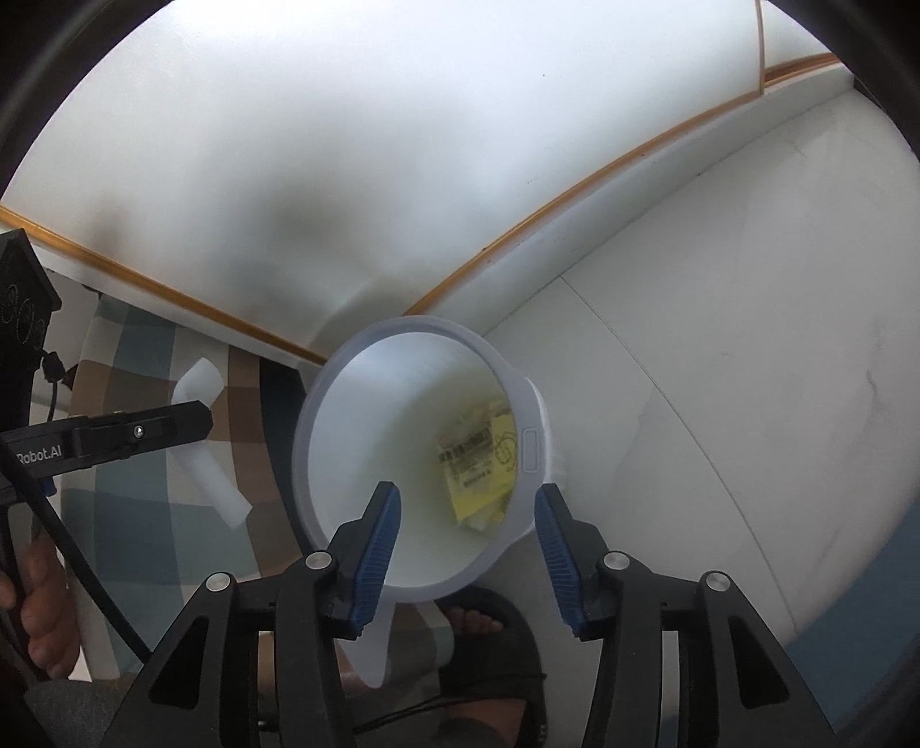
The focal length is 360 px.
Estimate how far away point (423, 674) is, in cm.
28.2
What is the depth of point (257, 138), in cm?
15.8
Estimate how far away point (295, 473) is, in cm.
26.7
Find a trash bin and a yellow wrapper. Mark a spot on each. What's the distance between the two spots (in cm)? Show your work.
Trash bin: at (423, 455), depth ≈ 40.9 cm
Yellow wrapper: at (480, 466), depth ≈ 38.4 cm
Difference in the image plane ≈ 6.7 cm
Depth difference = 40.9 - 38.4 = 2.5 cm
Distance = √(difference in the image plane² + depth difference²) = √(6.7² + 2.5²) = 7.2 cm
